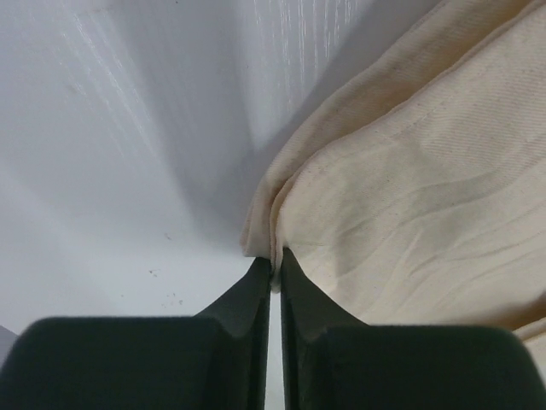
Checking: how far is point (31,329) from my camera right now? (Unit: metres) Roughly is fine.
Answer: About 0.03 metres.
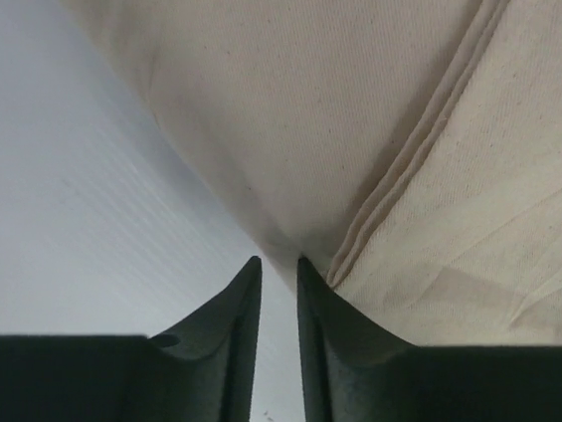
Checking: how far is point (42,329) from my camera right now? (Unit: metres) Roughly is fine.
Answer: About 0.20 metres.
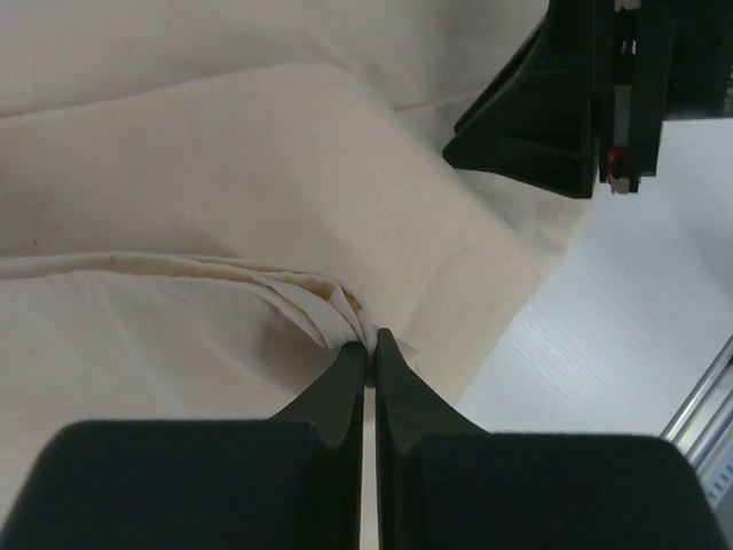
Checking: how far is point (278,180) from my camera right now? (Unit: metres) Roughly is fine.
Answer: About 0.21 metres.
